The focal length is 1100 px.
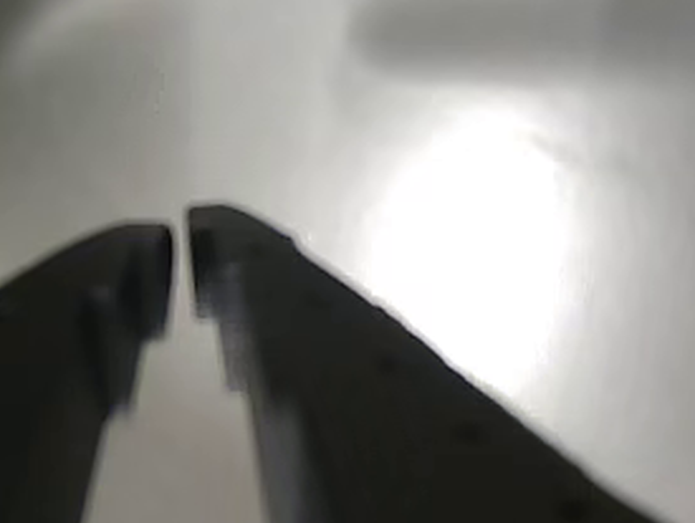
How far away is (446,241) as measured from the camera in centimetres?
15.0

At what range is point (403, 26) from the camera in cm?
13.5

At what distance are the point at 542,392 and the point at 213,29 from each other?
69mm

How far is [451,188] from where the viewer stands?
14.4cm

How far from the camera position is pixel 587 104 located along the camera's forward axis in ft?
0.422

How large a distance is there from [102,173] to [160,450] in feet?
0.196

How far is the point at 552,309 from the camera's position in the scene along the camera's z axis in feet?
0.482

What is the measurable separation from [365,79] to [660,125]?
0.130ft

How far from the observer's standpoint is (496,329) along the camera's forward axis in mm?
153

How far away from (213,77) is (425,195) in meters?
0.034

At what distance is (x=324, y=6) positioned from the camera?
138 millimetres

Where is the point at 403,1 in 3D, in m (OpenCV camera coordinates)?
(0.007, -0.032, 0.133)

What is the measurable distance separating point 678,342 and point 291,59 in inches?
2.52

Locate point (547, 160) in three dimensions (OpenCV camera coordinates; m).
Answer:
(0.025, -0.013, 0.135)

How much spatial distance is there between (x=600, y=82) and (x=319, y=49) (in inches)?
1.49

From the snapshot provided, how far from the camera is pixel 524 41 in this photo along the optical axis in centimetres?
12.8

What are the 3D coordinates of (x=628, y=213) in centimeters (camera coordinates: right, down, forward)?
(3.5, -0.6, 13.4)

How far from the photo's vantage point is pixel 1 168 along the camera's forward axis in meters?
0.185
